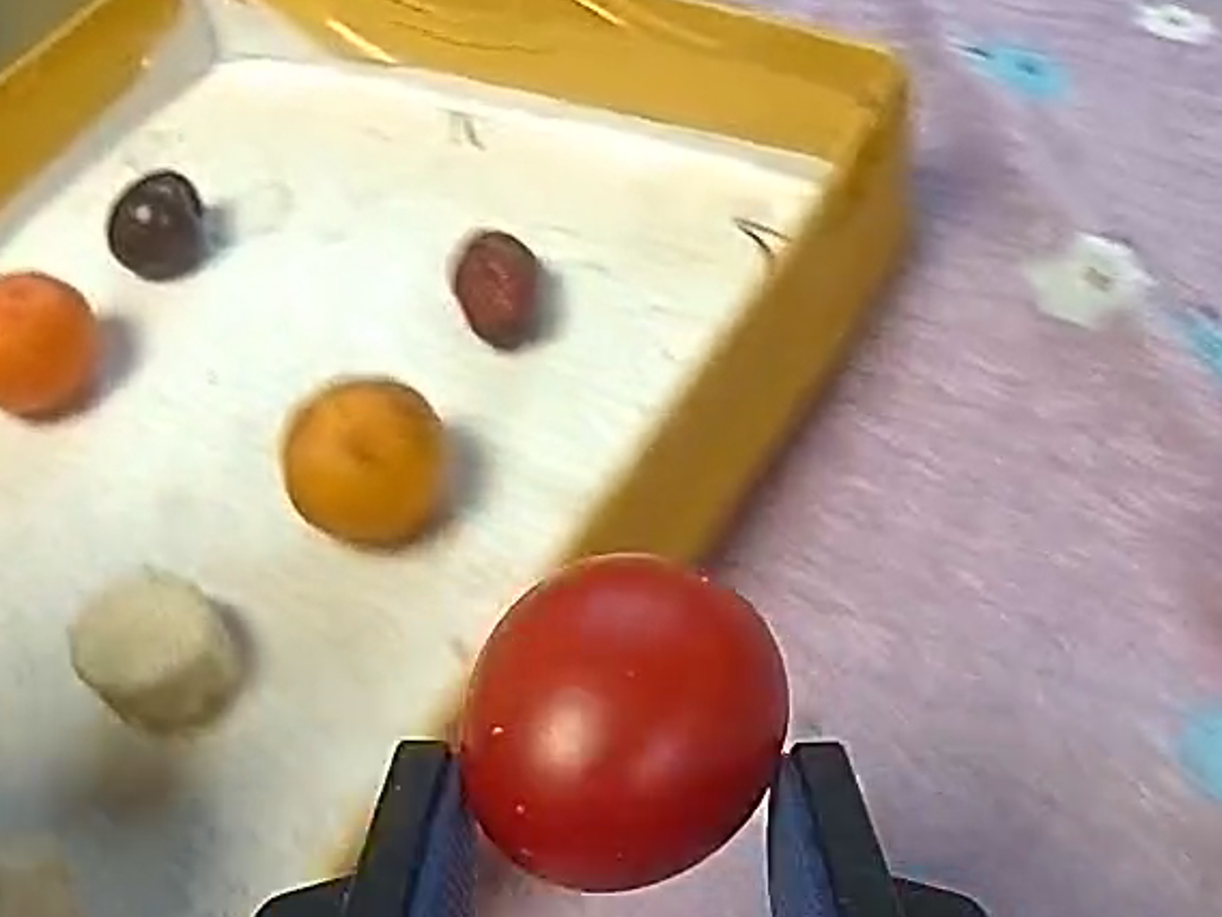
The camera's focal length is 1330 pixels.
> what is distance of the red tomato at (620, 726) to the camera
Somewhere near 10.9 cm.
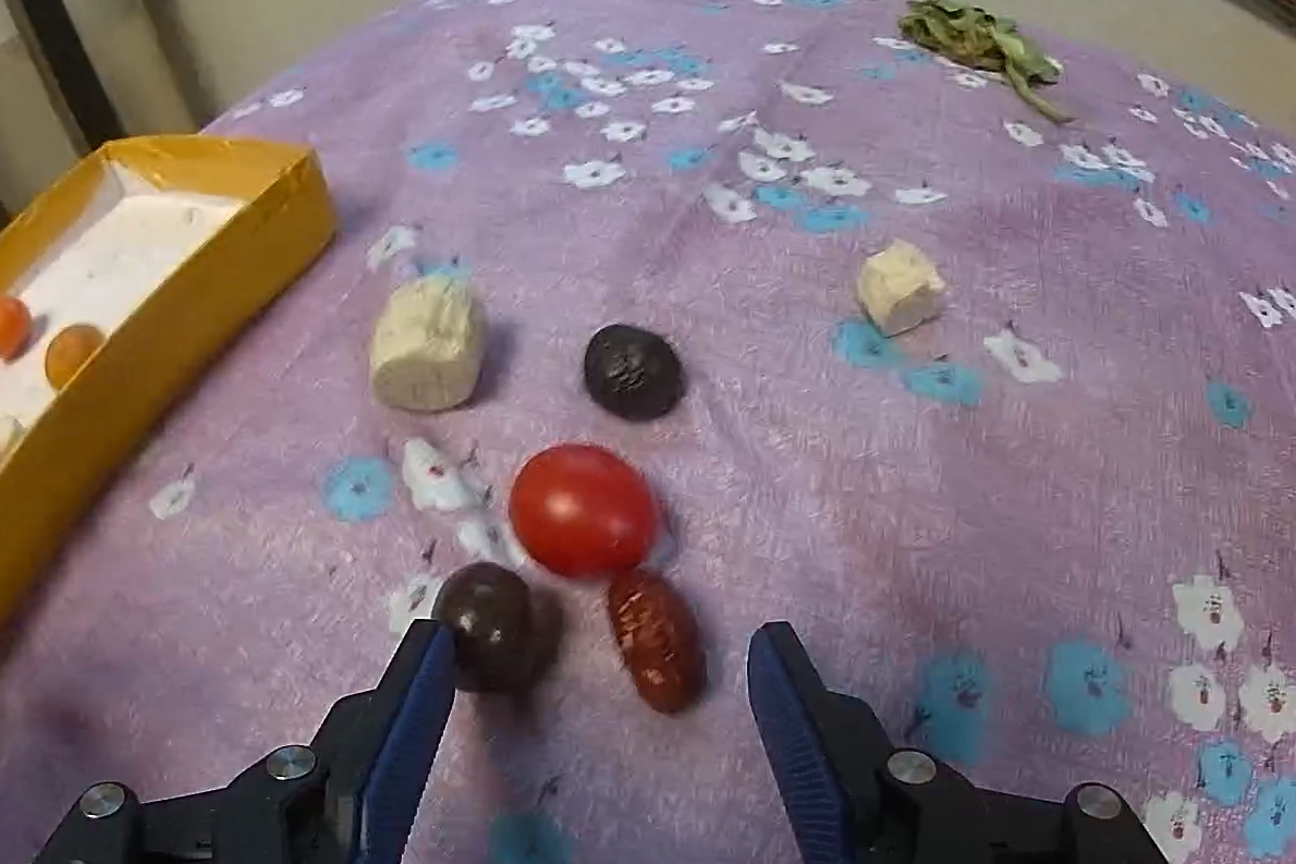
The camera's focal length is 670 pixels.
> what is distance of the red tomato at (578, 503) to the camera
Somewhere near 13.5 cm.
